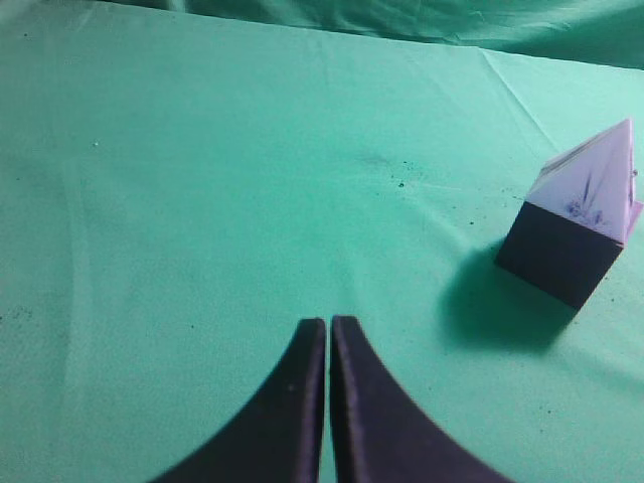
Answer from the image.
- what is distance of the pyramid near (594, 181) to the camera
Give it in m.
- Approx. 0.312 meters
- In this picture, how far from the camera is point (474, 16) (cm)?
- Approx. 69.5 centimeters
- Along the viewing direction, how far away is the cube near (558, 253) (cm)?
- Approx. 32.2 centimeters
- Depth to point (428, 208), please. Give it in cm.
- Approx. 40.1 centimeters
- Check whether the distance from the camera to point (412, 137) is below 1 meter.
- Yes
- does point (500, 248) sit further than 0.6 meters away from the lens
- No
